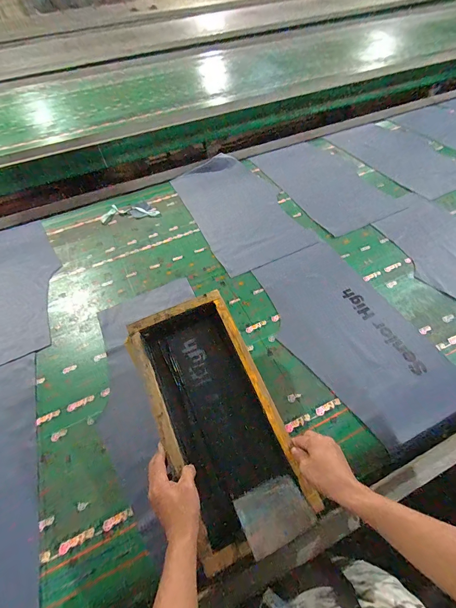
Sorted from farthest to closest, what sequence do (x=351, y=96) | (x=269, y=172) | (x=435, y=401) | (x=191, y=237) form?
(x=351, y=96) > (x=269, y=172) > (x=191, y=237) > (x=435, y=401)

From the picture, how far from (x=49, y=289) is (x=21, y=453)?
469 millimetres

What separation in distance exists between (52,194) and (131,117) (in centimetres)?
68.3

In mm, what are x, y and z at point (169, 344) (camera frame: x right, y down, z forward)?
(-126, 87, 629)

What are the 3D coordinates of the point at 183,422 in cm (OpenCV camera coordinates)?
(-8.7, 23.2, 57.3)

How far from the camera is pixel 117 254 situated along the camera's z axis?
39.49 inches

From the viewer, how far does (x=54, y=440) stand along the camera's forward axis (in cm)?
62.6

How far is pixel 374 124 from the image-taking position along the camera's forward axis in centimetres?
156.0

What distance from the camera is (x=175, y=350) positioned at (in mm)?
630

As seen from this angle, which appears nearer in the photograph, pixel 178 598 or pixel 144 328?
pixel 178 598

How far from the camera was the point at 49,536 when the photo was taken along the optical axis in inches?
20.79

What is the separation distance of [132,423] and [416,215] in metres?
1.098

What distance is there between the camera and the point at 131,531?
537 mm

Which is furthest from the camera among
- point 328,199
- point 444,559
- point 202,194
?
point 328,199

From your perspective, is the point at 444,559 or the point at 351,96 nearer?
the point at 444,559

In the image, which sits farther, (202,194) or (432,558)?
(202,194)

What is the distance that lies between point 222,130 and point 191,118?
0.204 meters

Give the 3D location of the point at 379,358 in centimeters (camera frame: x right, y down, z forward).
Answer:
(36.6, 13.3, 70.5)

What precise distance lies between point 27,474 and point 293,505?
1.899ft

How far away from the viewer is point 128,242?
1.033 m

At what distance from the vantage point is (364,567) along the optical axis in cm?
55.0

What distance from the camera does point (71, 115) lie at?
189.2 cm

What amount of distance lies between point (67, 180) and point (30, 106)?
0.813m
